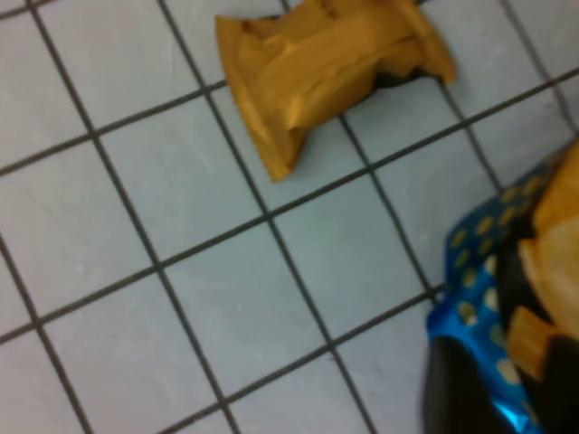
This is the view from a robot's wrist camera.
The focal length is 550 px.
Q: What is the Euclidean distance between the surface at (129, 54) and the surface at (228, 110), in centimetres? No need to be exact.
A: 4 cm
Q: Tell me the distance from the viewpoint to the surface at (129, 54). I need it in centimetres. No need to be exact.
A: 18 cm
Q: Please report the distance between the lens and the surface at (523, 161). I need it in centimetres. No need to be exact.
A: 20 cm
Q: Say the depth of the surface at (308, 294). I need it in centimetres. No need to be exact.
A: 18 cm
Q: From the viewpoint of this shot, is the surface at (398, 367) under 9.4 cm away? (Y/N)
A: N
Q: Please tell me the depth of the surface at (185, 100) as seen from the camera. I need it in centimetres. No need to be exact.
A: 18 cm
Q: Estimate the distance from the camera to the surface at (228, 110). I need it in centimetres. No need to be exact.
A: 18 cm
